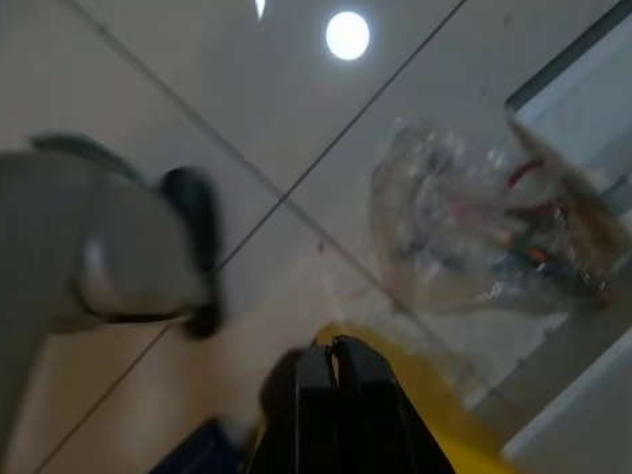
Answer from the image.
depth at the spot at (111, 264): 24.8 cm
the spot at (478, 346)–the spot at (118, 53) distance: 52.3 cm
measured distance the spot at (570, 403) to the spot at (108, 403): 53.4 cm
the spot at (478, 346) distance to camera: 63.8 cm
the spot at (570, 403) depth from viewpoint: 57.8 cm
distance camera to the spot at (169, 147): 62.3 cm
the spot at (593, 81) distance from viewpoint: 56.2 cm
depth of the spot at (108, 403): 66.0 cm
